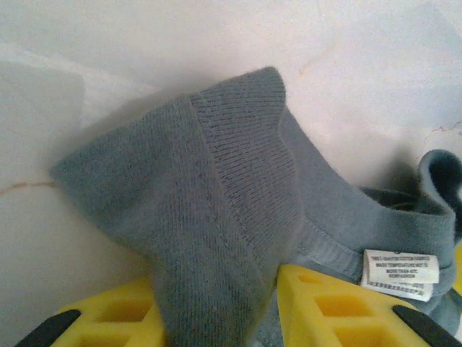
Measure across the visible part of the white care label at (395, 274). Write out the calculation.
Actual span ≈ 2.8 cm
Edges: (362, 271), (439, 279)
Apparent span = √((439 - 362)² + (279 - 271)²) = 77 px
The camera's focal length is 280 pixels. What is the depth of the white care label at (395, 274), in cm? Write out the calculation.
Depth = focal length × actual span / apparent span = 280 × 2.8 / 77 = 10.2 cm
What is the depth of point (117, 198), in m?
0.066
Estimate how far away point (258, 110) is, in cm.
8.3
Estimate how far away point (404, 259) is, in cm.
10.9
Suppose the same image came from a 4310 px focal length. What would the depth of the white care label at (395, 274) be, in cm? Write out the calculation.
Depth = focal length × actual span / apparent span = 4310 × 2.8 / 77 = 156.7 cm
